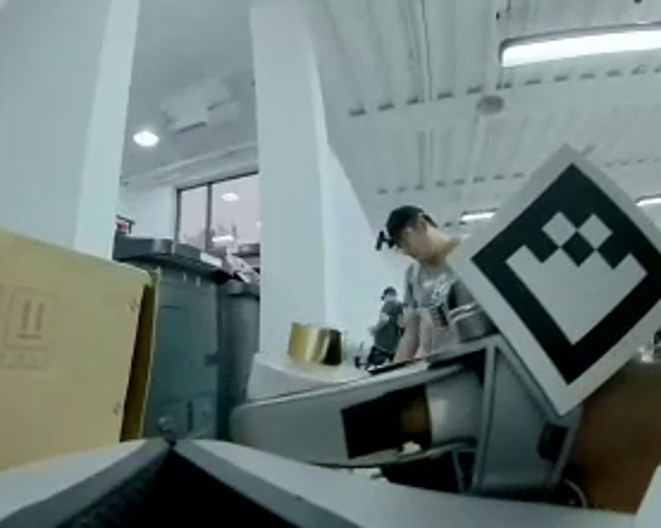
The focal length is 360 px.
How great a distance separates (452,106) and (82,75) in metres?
2.956

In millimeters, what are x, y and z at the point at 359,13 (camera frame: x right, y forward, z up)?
(276, 2029, 1462)

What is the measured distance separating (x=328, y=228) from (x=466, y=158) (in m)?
3.159

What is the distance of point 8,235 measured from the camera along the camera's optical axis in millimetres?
194

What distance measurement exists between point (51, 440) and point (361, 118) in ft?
10.637

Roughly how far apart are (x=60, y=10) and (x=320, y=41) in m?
1.808

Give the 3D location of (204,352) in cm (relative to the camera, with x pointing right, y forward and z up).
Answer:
(-37.3, 105.1, -27.8)

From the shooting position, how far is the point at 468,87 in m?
2.811

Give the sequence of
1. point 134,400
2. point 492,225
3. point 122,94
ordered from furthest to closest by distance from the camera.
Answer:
point 122,94
point 134,400
point 492,225

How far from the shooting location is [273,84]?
1.472 meters

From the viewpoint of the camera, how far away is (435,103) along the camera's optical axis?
9.846 ft

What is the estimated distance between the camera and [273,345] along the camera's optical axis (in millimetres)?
1257

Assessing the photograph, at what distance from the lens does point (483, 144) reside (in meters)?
3.710

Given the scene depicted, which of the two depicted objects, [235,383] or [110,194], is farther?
[235,383]

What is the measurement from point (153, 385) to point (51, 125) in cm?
67.5

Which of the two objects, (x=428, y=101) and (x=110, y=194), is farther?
(x=428, y=101)

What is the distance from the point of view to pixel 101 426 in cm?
31.0

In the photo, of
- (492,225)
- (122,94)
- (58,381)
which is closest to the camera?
(492,225)

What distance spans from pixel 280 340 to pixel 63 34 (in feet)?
3.784

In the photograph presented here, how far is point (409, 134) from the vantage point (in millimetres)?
3422

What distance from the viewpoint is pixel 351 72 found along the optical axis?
8.381 ft

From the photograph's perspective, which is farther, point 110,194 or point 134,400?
point 110,194

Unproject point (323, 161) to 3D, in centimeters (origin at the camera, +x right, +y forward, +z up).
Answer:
(-1.5, 141.5, 39.1)
